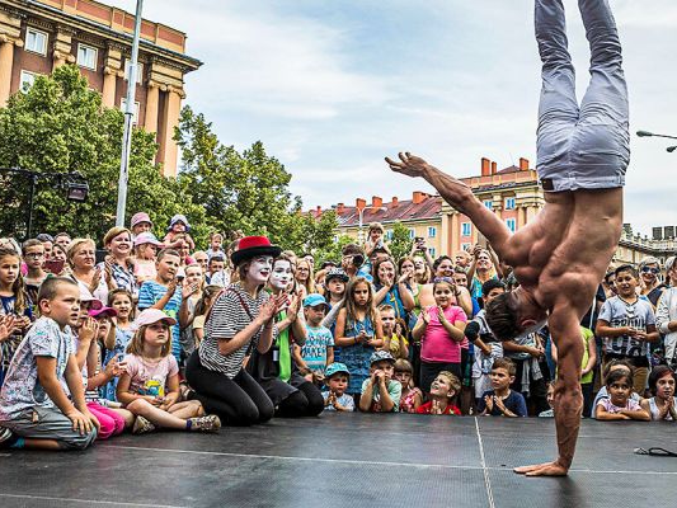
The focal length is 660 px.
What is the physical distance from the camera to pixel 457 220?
203ft

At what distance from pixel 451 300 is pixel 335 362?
1458 millimetres

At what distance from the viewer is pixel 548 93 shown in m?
4.29

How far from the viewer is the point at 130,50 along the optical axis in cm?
3772

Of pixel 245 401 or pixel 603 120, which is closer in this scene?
pixel 603 120

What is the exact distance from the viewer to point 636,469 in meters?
3.98

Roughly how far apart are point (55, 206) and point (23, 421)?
20.3 m

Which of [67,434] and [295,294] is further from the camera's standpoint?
[295,294]

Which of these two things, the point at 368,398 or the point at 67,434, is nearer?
the point at 67,434

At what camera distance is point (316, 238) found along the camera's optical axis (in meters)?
34.0

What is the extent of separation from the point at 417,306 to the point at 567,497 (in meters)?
4.68

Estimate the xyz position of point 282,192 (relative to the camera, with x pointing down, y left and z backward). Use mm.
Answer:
(-2663, 2417, -28712)

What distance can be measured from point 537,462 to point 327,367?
3.10m

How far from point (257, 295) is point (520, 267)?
2.54 metres

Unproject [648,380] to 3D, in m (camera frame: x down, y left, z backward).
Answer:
(1.32, -3.25, -6.97)

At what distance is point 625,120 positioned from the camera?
13.0 feet

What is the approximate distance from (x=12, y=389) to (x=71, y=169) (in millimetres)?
21201

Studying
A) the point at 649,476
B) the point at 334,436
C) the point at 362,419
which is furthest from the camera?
the point at 362,419

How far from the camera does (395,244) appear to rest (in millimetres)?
51888

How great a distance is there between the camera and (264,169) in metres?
28.1

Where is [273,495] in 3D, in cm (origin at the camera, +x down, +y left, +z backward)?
(114, 31, -314)

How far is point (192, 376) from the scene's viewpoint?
5.68 m

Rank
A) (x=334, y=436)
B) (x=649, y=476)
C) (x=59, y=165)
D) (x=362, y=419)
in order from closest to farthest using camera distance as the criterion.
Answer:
(x=649, y=476)
(x=334, y=436)
(x=362, y=419)
(x=59, y=165)
